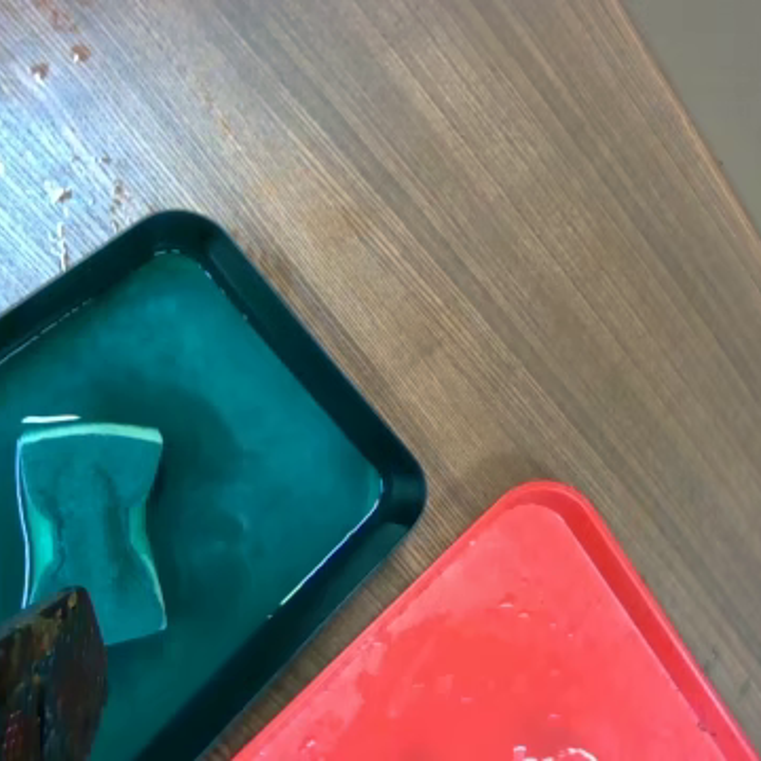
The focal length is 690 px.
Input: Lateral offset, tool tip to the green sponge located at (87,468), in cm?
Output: Left: 14.9 centimeters.
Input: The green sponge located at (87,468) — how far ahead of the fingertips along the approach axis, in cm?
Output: Approximately 16.8 centimeters.
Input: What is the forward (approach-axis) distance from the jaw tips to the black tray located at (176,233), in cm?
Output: Approximately 24.4 centimeters.
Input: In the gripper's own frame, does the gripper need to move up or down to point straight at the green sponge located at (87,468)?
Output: Down.
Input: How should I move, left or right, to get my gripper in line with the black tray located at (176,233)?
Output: Left.
